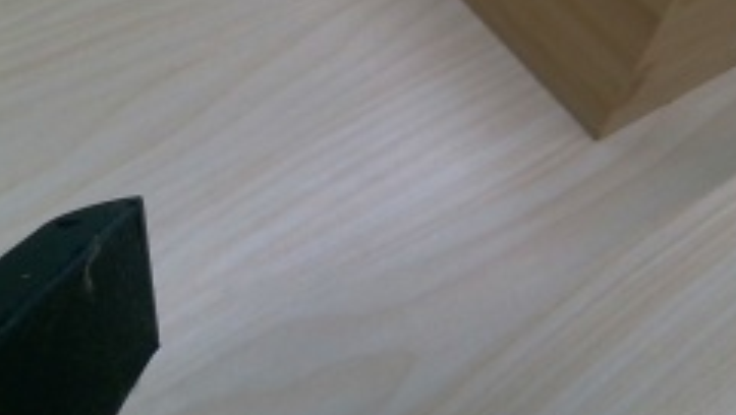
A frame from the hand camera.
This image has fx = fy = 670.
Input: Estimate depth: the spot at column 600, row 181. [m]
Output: It's roughly 0.228 m from the lens.
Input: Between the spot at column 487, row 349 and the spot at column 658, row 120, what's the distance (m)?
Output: About 0.115 m apart.
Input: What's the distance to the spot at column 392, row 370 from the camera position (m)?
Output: 0.193 m.
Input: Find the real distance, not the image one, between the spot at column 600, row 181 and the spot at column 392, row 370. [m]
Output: Approximately 0.099 m.
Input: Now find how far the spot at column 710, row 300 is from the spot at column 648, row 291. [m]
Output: I'd say 0.020 m.
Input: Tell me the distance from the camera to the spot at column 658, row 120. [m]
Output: The depth is 0.243 m.
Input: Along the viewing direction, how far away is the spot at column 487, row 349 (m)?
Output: Maybe 0.197 m.
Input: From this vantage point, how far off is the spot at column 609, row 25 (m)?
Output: It's about 0.205 m away.
